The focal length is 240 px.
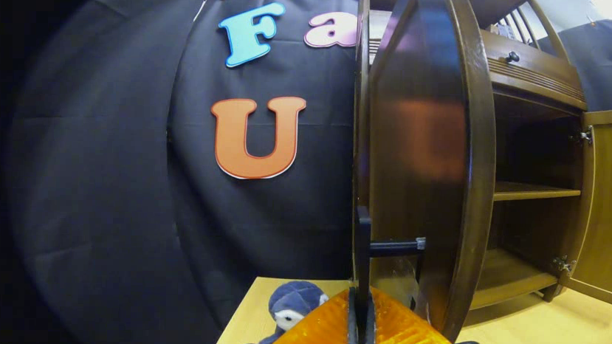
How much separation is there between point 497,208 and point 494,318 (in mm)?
429

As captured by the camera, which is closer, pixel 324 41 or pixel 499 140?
pixel 499 140

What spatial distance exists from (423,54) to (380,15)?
25.7cm

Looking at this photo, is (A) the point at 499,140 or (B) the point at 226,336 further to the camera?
(A) the point at 499,140

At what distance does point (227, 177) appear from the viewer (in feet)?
2.369

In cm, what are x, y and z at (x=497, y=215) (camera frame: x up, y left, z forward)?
(-16.1, -62.4, 57.6)

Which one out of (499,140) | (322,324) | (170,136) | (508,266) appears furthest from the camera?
(170,136)

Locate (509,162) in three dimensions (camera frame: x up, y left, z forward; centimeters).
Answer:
(5.0, -63.7, 54.4)

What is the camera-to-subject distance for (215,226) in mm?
727

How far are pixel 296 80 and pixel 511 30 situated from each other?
0.760 m

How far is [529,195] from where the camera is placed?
0.269 m

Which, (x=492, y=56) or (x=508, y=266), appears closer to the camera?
(x=492, y=56)

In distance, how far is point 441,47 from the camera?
112mm

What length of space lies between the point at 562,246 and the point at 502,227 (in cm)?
29.3

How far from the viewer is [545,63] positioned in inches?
9.40

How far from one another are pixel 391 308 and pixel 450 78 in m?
0.152

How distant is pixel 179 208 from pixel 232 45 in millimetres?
664

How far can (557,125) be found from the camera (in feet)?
1.047

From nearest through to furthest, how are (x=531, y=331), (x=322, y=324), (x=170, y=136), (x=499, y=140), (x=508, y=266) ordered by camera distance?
(x=322, y=324)
(x=531, y=331)
(x=508, y=266)
(x=499, y=140)
(x=170, y=136)

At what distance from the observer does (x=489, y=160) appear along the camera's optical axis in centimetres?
9.2

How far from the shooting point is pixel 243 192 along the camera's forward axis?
722 millimetres

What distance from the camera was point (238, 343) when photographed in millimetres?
340

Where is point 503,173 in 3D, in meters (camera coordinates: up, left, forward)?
(0.007, -0.620, 0.557)
